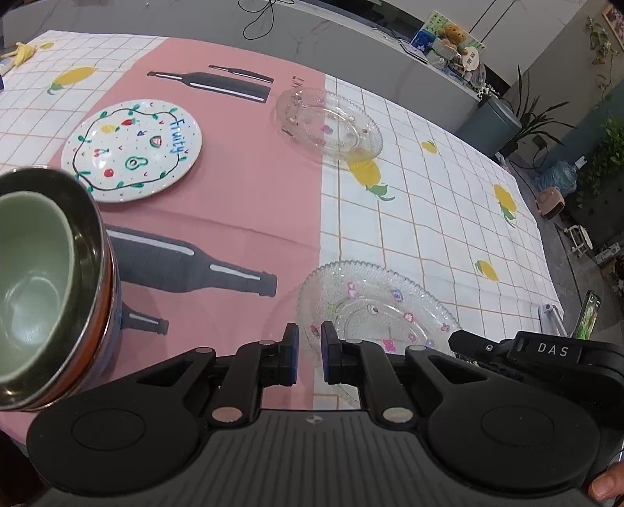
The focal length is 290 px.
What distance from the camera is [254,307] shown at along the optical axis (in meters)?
0.21

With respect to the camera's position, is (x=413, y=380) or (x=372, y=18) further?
(x=372, y=18)

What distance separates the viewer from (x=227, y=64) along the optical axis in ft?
1.13

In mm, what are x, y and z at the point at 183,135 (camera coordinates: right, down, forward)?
(-125, -121, 245)

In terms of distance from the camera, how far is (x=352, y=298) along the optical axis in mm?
191

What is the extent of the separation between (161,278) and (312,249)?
126mm

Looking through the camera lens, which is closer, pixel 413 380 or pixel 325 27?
pixel 413 380

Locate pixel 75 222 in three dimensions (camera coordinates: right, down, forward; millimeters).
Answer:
(-108, -17, 99)

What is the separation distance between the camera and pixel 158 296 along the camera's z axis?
0.603ft

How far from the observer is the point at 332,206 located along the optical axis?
11.12 inches

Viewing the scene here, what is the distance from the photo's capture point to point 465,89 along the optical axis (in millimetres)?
1203

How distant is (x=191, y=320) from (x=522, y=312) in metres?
0.42

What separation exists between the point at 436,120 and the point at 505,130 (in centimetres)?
40.8

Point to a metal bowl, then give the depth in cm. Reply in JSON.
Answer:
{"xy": [87, 218], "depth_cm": 10.2}

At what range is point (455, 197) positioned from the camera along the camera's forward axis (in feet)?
1.28

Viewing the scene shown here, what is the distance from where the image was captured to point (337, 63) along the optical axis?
116.6 centimetres

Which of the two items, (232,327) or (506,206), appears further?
(506,206)

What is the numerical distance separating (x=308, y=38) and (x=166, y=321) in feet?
4.52

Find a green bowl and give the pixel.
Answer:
[31, 250]
